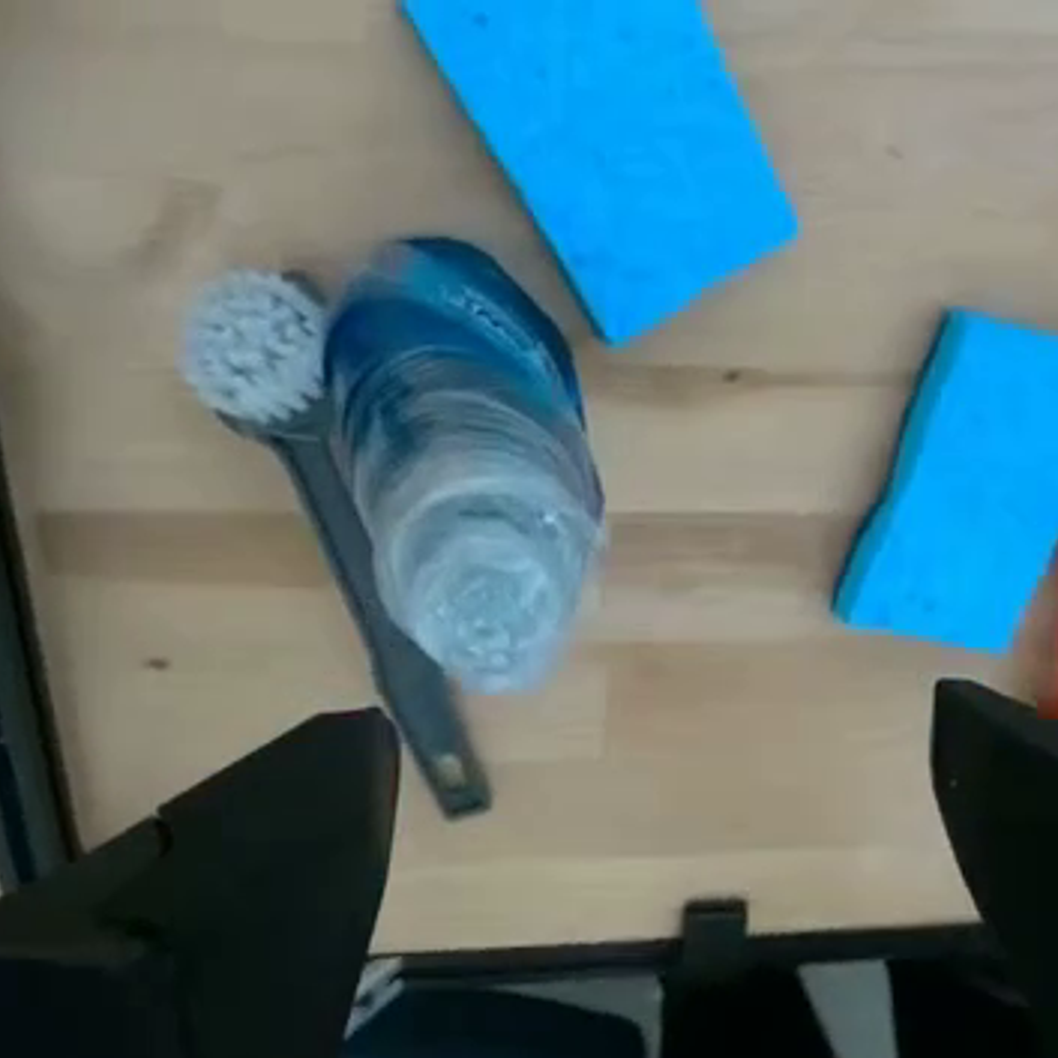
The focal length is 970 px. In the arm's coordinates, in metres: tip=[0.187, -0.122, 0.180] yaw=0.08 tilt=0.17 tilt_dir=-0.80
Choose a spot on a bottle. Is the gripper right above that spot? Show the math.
Bottle: at (448, 355)
Where the gripper would land: (600, 537)
Offset right in the image ≈ -0.023 m
Offset up in the image ≈ 0.017 m
Image right, in the arm's axes = (cos(yaw), sin(yaw)) = (cos(0.08), sin(0.08)) = (0.997, 0.080)
Image up, in the arm's axes = (-sin(yaw), cos(yaw)) = (-0.080, 0.997)
Move = offset right × image right + offset up × image up = -0.023 × (0.997, 0.080) + 0.017 × (-0.080, 0.997) = (-0.024, 0.015) m
New position = tip + move = (0.187, -0.122) + (-0.024, 0.015) = (0.163, -0.107) m
Distance to move = √((-0.024)² + 0.015²) = 0.028 m
Lined up (within 0.02 m)? 0.028 ≥ 0.02, so no
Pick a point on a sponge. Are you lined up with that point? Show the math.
Sponge: at (1026, 394)
Where the gripper would land: (600, 537)
Offset right in the image ≈ 0.148 m
Offset up in the image ≈ -0.027 m, ignoring height (the point only appears above the landing spot because of the viewpoint)
Image right, in the arm's axes = (cos(yaw), sin(yaw)) = (cos(0.08), sin(0.08)) = (0.997, 0.080)
Image up, in the arm's axes = (-sin(yaw), cos(yaw)) = (-0.080, 0.997)
Move = offset right × image right + offset up × image up = 0.148 × (0.997, 0.080) + (-0.027) × (-0.080, 0.997) = (0.150, -0.015) m
New position = tip + move = (0.187, -0.122) + (0.150, -0.015) = (0.337, -0.137) m
Distance to move = √(0.150² + (-0.015)²) = 0.151 m
Lined up (within 0.02 m)? 0.151 ≥ 0.02, so no
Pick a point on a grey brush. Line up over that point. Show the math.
Grey brush: at (253, 328)
Where the gripper would land: (600, 537)
Offset right in the image ≈ -0.071 m
Offset up in the image ≈ 0.007 m
Image right, in the arm's axes = (cos(yaw), sin(yaw)) = (cos(0.08), sin(0.08)) = (0.997, 0.080)
Image up, in the arm's axes = (-sin(yaw), cos(yaw)) = (-0.080, 0.997)
Move = offset right × image right + offset up × image up = -0.071 × (0.997, 0.080) + 0.007 × (-0.080, 0.997) = (-0.071, 0.001) m
New position = tip + move = (0.187, -0.122) + (-0.071, 0.001) = (0.116, -0.121) m
Distance to move = √((-0.071)² + 0.001²) = 0.071 m
Already lined up (within 0.02 m)? 0.071 ≥ 0.02, so no
